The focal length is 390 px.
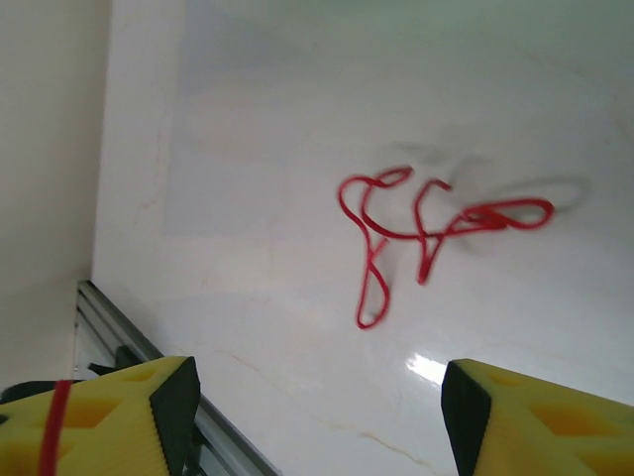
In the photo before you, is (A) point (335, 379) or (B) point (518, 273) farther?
(A) point (335, 379)

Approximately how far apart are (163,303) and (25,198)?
0.318 metres

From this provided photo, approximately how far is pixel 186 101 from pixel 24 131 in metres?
0.321

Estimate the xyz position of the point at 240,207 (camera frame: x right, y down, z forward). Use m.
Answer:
(-0.057, -0.023, 0.299)

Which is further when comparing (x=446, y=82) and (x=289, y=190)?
(x=289, y=190)

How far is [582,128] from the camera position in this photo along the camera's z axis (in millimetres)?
141

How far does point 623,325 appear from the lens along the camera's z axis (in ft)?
0.434

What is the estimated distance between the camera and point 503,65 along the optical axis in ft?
0.529

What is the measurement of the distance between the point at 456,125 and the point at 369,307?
10.1 centimetres

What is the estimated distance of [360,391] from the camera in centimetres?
21.4

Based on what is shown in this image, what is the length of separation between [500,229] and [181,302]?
0.296 metres

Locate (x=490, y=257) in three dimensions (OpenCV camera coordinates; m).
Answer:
(0.075, 0.008, 0.165)

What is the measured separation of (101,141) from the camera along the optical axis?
0.593 meters

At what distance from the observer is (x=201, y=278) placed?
0.340m

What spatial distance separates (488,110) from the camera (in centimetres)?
16.5

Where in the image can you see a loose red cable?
(381, 233)

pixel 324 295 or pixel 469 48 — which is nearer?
pixel 469 48

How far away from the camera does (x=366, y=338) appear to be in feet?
0.693
